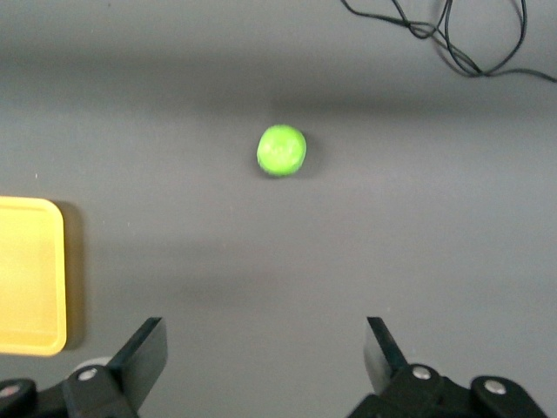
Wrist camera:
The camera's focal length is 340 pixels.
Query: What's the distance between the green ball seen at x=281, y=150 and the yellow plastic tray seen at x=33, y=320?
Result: About 53 cm apart.
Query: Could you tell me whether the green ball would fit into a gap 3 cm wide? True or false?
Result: false
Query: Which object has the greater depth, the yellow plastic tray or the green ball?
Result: The yellow plastic tray is the more distant one.
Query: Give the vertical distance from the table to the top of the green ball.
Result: It reaches 7 cm.
